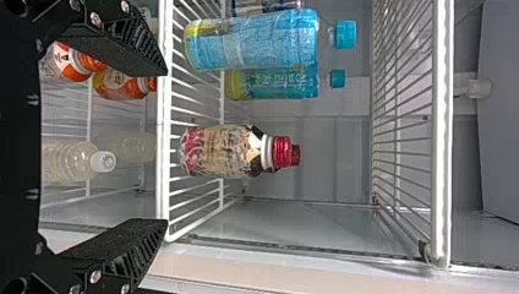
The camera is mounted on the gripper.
Width across the bottle at (229, 151), please. Use meters.

0.062 metres

